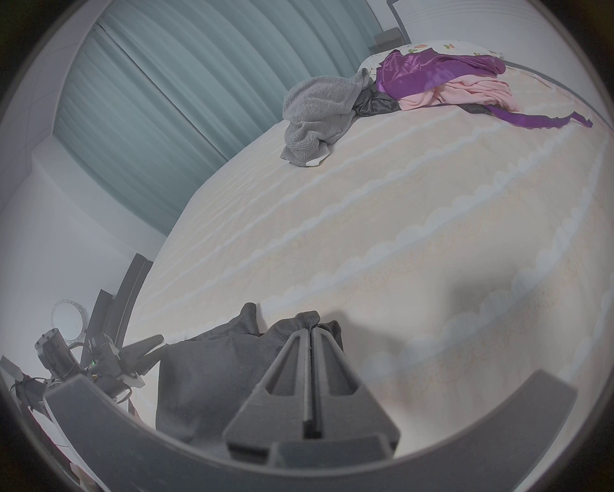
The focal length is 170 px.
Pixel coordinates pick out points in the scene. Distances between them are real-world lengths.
1. How much distance lies between the spot at pixel (428, 238) and the spot at pixel (258, 233), point to point? A rough figure will do. Use a full sentence.
distance from the spot at pixel (428, 238) to the spot at pixel (258, 233) is roughly 21 centimeters
2. Which is farther out, the spot at pixel (258, 233) or the spot at pixel (369, 294)? Use a full sentence.
Between the spot at pixel (258, 233) and the spot at pixel (369, 294), the object deeper in the scene is the spot at pixel (258, 233).
3. From where this photo was taken, how far away is the spot at pixel (428, 238)? A rough figure will do. Use a full sentence.
From where the picture was taken, the spot at pixel (428, 238) is about 11 centimeters away.
4. Between the spot at pixel (215, 137) and the spot at pixel (398, 335), how far is it? A rough figure will do. Use a full sentence.
The direct distance between the spot at pixel (398, 335) and the spot at pixel (215, 137) works out to 172 centimeters.
5. Please tell me the depth of the spot at pixel (419, 270) as seen from the camera. A rough figure will do. Use a full sentence.
Looking through the camera, the spot at pixel (419, 270) is about 10 centimeters away.
